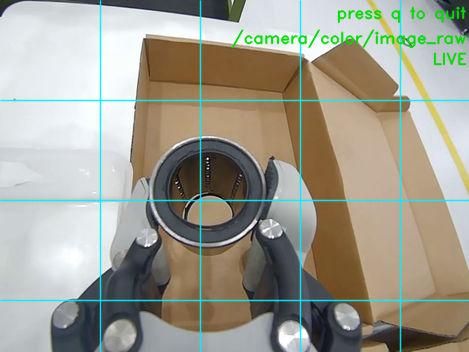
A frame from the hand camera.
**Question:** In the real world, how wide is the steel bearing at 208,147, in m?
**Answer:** about 0.052 m

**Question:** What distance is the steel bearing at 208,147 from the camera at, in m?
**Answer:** about 0.111 m

